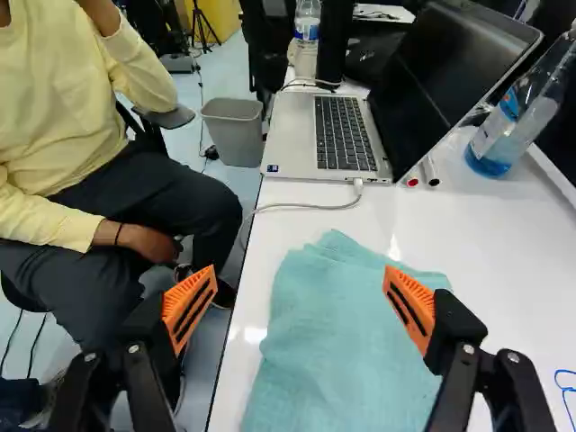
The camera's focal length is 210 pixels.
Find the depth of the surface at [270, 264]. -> 26.9 cm
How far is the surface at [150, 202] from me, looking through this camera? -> 53.5 cm
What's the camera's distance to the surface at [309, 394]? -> 17.2 cm
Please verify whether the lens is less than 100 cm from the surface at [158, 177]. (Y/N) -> Y
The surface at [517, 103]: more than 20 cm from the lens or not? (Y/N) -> Y
